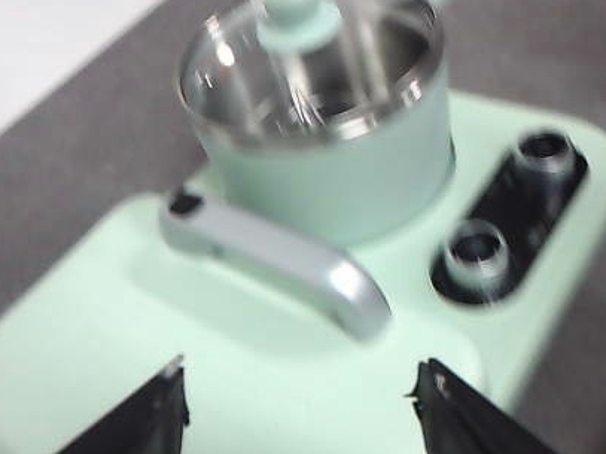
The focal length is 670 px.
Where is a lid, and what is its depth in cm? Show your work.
Pixel: (249, 85)
Edges: (185, 55), (441, 55)
Apparent span = 441 - 185 = 256 px
True span ~ 15.7 cm
Distance from the camera = focal length * true span / apparent span = 670 * 15.7 / 256 = 41.1 cm
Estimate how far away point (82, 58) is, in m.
0.756
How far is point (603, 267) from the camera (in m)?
0.419
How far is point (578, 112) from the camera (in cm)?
51.8
